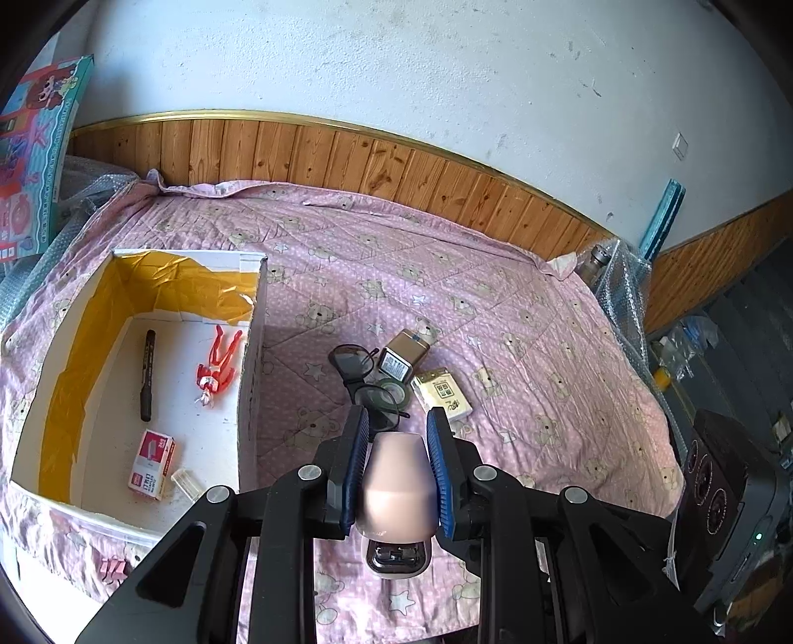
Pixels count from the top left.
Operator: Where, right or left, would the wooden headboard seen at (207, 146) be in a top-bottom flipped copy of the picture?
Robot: left
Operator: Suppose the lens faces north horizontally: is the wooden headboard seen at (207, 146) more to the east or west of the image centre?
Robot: west
